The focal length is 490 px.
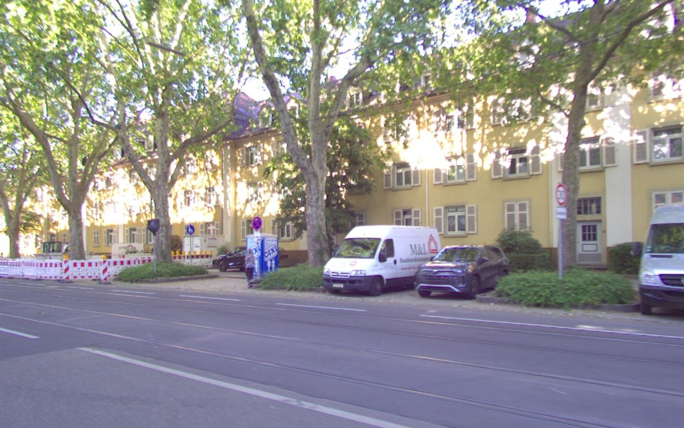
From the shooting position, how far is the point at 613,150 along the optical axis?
23982mm

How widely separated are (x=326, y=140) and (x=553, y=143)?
12674mm

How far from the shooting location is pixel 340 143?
101ft

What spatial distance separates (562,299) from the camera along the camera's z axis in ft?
41.1

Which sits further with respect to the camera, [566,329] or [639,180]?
[639,180]

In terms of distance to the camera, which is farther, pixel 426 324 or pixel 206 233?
pixel 206 233

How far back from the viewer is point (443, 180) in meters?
29.3

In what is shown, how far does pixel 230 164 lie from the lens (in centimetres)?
4007

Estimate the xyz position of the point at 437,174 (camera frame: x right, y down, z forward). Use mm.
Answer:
(5614, -2243, 29441)

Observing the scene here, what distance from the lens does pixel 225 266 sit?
1223 inches

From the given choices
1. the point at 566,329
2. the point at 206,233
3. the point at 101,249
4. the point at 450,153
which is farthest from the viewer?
the point at 101,249

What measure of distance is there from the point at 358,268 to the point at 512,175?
1465 centimetres

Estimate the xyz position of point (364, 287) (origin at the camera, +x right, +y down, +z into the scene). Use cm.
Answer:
(71, 230, 1577)

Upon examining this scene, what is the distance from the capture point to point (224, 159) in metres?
40.5

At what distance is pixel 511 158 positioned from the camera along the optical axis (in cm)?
2721

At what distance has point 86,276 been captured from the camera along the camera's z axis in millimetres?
29533

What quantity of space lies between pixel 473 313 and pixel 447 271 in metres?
2.36

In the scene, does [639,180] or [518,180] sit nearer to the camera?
[639,180]

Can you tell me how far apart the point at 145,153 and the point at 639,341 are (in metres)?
39.7

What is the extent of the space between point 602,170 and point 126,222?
42798mm

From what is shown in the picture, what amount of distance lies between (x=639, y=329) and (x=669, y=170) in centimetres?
1654

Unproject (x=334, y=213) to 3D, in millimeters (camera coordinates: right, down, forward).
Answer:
(-493, -49, 29072)

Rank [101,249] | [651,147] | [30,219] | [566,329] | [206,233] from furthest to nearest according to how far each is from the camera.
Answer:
1. [30,219]
2. [101,249]
3. [206,233]
4. [651,147]
5. [566,329]
